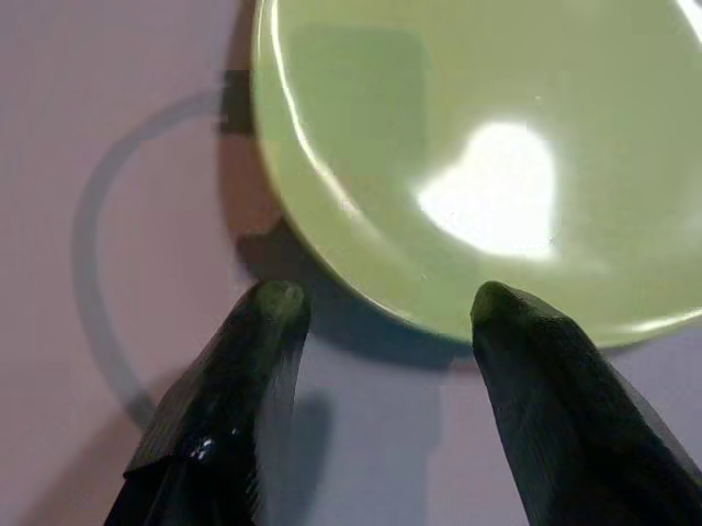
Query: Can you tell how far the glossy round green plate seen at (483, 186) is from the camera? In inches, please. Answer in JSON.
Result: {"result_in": 5.6}
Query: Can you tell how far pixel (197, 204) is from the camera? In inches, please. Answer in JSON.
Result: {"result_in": 5.2}
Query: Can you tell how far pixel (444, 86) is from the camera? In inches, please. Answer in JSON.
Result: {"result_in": 5.8}
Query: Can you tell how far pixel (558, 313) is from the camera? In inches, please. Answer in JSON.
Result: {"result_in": 3.2}
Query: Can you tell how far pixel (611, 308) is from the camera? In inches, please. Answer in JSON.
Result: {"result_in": 5.5}
